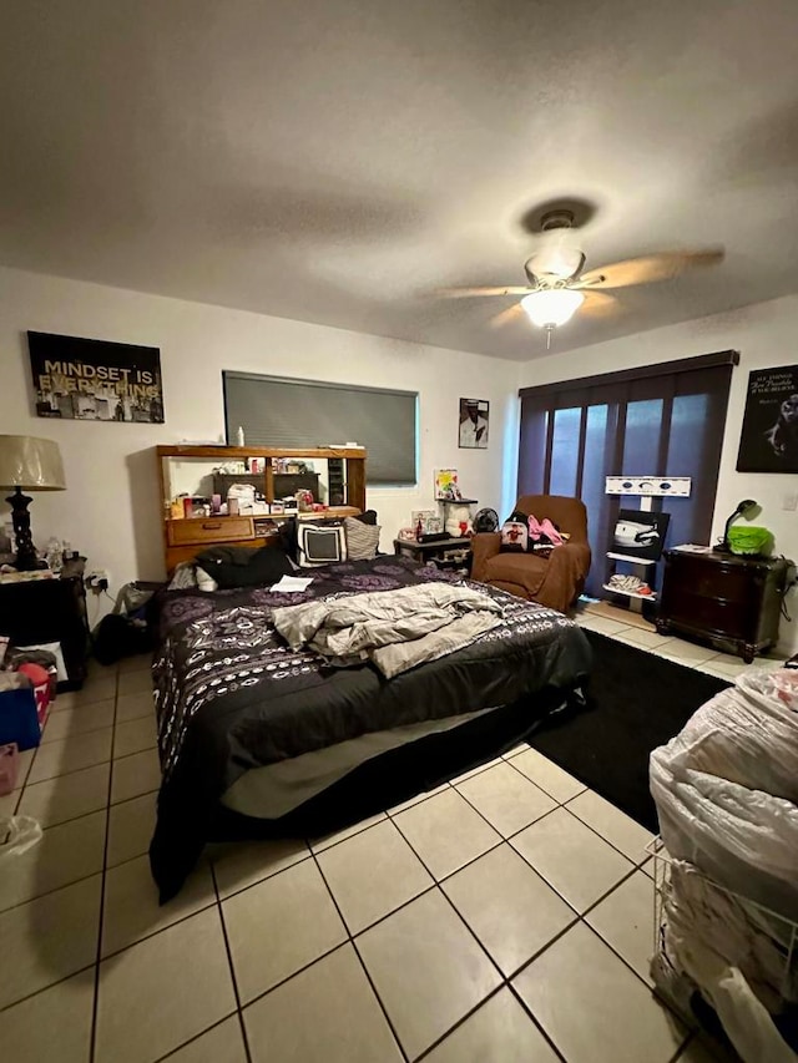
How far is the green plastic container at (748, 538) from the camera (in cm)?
300.8
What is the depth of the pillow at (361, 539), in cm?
344.7
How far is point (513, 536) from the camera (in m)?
3.857
